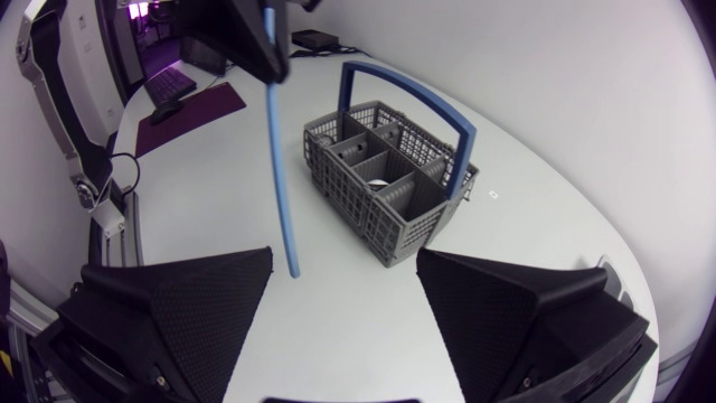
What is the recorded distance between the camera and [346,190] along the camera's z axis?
1.097 feet

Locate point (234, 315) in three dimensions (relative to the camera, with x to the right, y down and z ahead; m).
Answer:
(-0.035, 0.039, 0.067)

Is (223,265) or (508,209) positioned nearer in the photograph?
(223,265)

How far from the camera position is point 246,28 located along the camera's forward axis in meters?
0.095

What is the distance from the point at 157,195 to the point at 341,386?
0.480 m

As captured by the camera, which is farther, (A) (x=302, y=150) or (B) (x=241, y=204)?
(A) (x=302, y=150)

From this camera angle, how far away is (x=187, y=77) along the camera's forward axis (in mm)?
777

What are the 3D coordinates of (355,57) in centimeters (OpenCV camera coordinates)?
(2.9, -52.1, 92.0)

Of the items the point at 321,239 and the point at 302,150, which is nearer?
the point at 321,239

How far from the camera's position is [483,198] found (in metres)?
0.435

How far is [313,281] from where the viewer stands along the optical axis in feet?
1.073

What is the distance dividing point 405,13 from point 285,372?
96.6 centimetres

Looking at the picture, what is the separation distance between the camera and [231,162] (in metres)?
0.483

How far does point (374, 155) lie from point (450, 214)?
0.464ft

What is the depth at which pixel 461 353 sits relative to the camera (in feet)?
0.212

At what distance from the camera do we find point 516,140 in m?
0.581

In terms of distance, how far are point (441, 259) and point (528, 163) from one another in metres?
0.603
